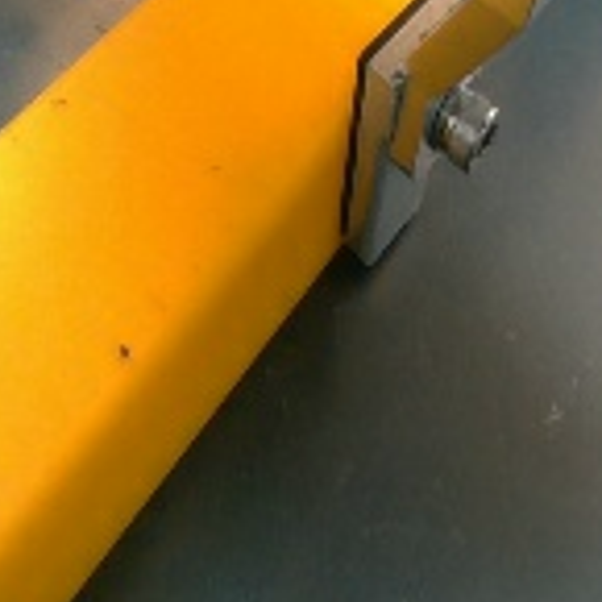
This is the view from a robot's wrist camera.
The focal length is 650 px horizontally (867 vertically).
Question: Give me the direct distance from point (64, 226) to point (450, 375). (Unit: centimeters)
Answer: I'd say 7.6 centimeters.

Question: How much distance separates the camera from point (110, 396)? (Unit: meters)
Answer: Depth: 0.090 meters.

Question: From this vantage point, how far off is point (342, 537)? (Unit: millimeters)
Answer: Its depth is about 119 millimeters.

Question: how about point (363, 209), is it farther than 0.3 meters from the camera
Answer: No.

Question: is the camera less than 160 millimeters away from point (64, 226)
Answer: Yes.

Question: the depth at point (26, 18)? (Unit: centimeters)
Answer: 17.7 centimeters, roughly.

